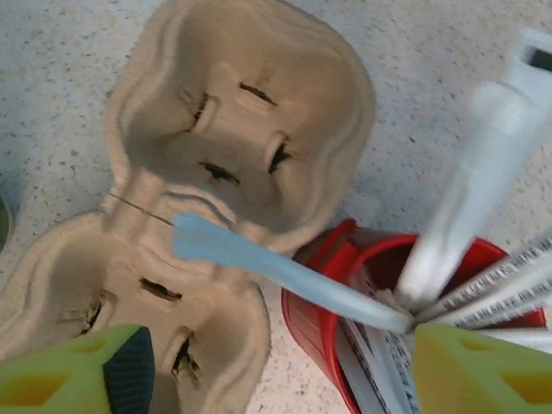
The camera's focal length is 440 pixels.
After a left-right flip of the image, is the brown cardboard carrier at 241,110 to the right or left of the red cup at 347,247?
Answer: Right
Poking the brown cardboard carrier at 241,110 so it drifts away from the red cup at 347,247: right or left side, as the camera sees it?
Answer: Right
